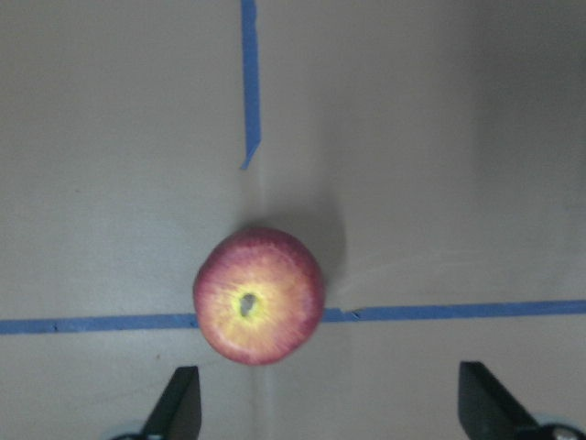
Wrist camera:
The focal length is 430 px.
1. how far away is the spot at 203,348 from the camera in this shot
29.0 cm
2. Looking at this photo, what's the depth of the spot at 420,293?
28.8 cm
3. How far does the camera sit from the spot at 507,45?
27.0 cm
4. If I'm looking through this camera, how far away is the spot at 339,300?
28.8 cm
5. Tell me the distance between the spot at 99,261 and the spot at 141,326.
5.2 cm
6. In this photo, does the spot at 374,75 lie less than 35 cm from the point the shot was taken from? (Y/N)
Y
